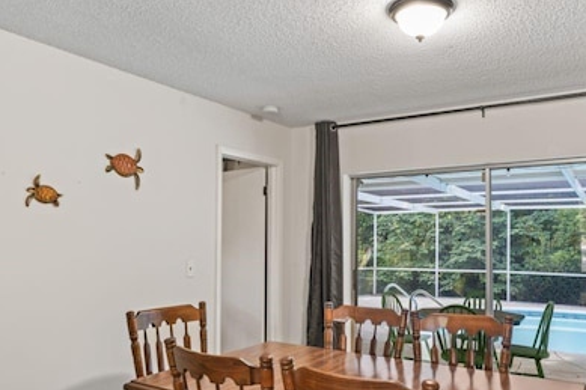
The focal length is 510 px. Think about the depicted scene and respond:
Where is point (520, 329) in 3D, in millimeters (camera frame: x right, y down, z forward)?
(1974, 1163, 4256)

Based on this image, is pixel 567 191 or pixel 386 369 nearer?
pixel 386 369

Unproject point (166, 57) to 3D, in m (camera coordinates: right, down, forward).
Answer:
(-0.73, -0.78, 3.04)

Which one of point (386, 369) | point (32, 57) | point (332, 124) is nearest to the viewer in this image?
point (386, 369)

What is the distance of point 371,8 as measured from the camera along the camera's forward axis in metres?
2.36

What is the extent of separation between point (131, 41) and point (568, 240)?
3.40 meters

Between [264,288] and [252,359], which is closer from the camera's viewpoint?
[252,359]

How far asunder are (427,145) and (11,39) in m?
2.92

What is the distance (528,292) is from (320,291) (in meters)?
1.69

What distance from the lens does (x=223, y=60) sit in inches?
120

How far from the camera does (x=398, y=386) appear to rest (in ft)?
4.12

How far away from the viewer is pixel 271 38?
271cm

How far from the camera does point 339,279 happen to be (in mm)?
4323

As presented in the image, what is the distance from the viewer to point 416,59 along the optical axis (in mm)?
2992

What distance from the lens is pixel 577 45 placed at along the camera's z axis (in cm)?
273

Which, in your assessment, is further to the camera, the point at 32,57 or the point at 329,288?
the point at 329,288

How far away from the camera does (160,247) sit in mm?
3468

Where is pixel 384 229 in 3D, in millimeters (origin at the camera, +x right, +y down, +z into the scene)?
(828, 316, 4520)

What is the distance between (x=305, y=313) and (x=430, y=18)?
296cm

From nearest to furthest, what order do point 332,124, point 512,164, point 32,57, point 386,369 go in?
point 386,369
point 32,57
point 512,164
point 332,124

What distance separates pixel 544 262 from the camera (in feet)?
12.9

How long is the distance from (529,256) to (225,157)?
2554 mm

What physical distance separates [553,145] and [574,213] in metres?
0.67
